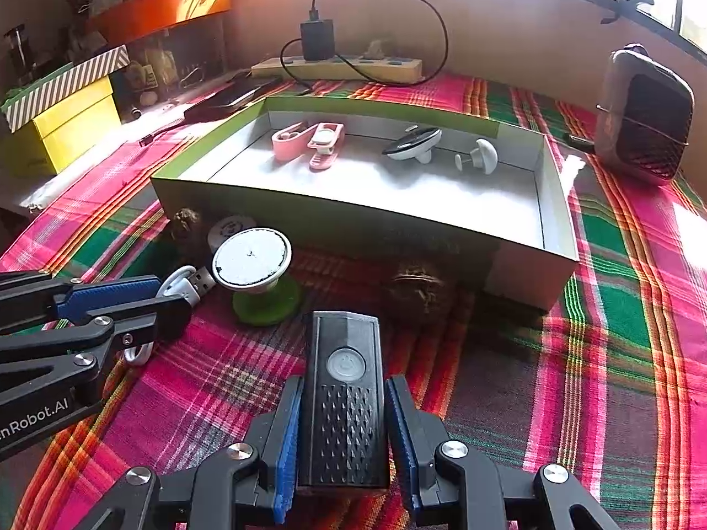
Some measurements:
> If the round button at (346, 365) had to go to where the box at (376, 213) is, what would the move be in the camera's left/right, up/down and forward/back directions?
14 mm to the right, 59 mm up, 34 mm forward
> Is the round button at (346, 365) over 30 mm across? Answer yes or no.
no
